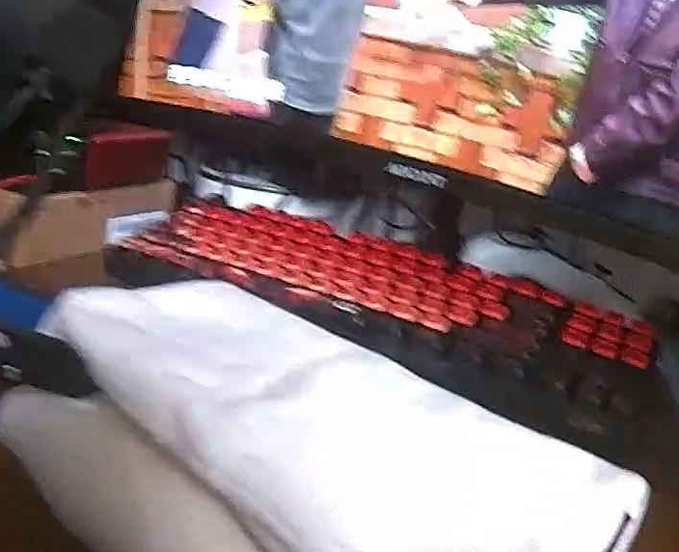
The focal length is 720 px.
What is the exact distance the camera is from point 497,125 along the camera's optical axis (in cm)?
47.5

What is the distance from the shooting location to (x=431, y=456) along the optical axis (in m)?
0.19

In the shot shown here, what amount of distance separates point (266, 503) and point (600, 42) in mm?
390

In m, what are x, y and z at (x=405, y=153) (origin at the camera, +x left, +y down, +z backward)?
(-0.045, -0.088, -0.508)

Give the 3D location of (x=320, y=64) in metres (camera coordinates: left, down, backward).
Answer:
(0.018, -0.161, -0.529)

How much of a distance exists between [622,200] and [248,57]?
0.31m

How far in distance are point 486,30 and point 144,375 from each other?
36.2 centimetres

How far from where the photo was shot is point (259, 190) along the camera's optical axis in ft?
1.94

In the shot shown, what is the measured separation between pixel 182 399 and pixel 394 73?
359mm

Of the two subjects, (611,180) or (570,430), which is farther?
(611,180)

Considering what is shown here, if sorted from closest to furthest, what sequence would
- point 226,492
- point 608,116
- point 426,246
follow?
point 226,492 < point 608,116 < point 426,246

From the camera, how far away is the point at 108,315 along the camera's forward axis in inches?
9.31

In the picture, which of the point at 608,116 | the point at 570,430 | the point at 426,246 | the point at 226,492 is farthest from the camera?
the point at 426,246

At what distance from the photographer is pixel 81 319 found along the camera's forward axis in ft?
0.75

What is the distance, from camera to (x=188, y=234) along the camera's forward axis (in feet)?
1.61

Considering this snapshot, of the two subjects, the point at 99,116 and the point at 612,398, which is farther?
the point at 99,116

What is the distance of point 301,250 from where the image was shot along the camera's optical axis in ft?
1.56

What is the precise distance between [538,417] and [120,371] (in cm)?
22.7

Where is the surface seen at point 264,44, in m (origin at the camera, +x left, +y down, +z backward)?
(0.063, -0.184, -0.549)

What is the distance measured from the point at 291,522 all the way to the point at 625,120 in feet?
1.22

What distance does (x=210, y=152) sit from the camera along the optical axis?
61.0 centimetres

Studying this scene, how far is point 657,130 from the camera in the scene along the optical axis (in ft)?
1.40
